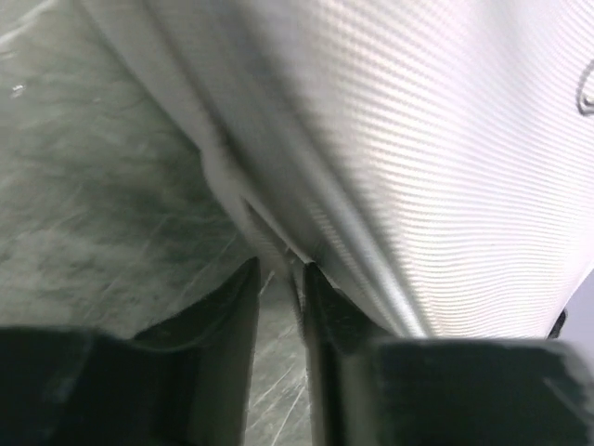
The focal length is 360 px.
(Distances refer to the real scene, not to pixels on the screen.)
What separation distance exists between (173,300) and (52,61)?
0.10 metres

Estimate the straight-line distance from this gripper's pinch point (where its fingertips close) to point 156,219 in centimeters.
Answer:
5.3

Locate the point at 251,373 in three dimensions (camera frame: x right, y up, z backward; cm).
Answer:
(-2.5, -8.5, -20.7)

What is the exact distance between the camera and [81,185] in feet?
0.40

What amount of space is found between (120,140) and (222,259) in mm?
68

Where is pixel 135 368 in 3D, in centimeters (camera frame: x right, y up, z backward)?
(-2.0, -1.8, -4.5)

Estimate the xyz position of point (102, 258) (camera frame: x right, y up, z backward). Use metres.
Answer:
(-0.072, -0.012, -0.135)

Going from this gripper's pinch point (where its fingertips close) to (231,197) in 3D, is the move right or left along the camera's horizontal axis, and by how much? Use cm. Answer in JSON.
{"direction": "left", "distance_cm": 2.1}

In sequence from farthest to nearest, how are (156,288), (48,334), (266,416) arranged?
(266,416) > (156,288) > (48,334)

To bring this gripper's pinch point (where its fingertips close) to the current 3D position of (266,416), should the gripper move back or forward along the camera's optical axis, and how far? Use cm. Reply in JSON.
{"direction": "forward", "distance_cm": 8.2}

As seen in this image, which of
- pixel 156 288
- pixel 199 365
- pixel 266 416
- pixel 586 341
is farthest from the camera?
pixel 586 341

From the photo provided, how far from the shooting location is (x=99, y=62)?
113 millimetres

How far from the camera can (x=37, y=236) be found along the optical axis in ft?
0.39

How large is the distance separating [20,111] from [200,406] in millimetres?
100

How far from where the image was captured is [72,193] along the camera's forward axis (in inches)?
4.78

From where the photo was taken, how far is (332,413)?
6.4 cm

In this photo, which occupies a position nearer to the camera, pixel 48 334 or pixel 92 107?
pixel 48 334

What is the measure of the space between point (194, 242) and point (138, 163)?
0.04 metres

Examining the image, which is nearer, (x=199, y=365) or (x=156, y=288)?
(x=199, y=365)

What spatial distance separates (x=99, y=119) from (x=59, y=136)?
1.3 cm

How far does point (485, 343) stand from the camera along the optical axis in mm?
34

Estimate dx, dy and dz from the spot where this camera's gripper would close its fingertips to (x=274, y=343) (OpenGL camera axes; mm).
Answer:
(-7, -51, -61)

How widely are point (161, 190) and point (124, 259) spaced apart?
30mm

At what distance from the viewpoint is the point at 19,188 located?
11.2cm

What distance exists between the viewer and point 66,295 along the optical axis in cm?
13.2

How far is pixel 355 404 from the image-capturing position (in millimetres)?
50

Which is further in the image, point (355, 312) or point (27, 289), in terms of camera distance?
point (27, 289)
